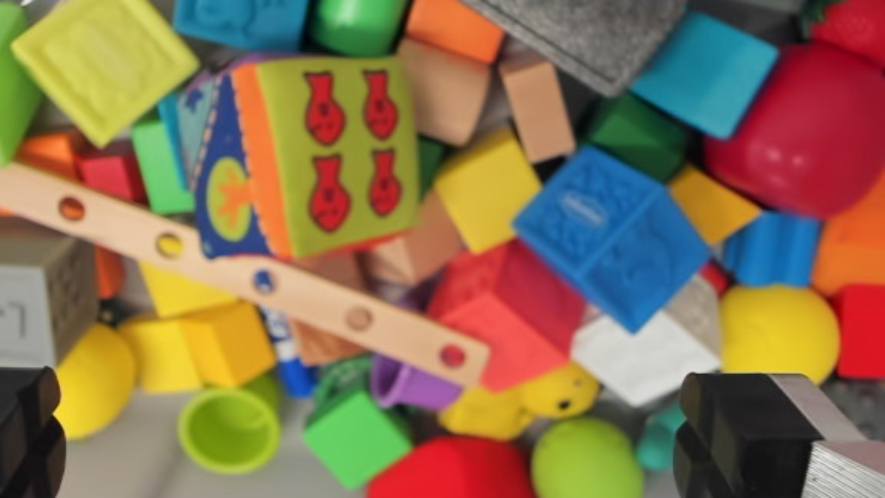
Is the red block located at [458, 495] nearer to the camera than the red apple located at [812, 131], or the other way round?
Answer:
red apple
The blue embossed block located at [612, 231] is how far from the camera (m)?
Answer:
0.331
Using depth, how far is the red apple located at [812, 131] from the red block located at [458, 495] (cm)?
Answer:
24.8
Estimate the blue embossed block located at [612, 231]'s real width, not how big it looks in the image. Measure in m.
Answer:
0.076
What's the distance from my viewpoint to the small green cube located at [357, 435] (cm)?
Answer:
43.5
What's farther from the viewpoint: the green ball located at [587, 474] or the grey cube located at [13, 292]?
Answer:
green ball
